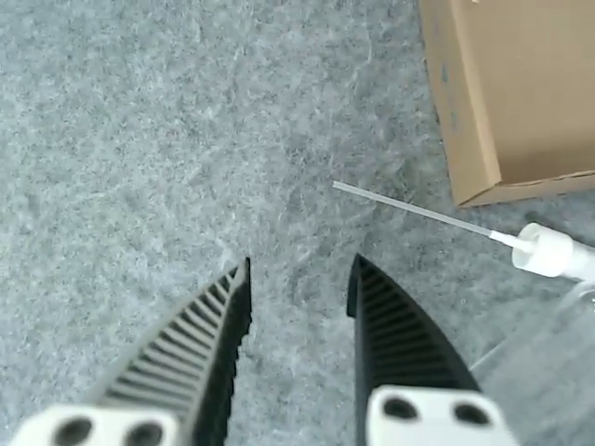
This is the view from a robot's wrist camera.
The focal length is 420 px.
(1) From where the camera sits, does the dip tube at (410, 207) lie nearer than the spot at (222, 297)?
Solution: Nope.
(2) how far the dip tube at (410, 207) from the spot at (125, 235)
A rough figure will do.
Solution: 16 cm.
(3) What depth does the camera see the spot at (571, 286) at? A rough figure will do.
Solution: 21 cm.
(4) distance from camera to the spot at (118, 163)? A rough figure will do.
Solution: 24 cm.
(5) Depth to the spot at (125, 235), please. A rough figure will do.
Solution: 23 cm.
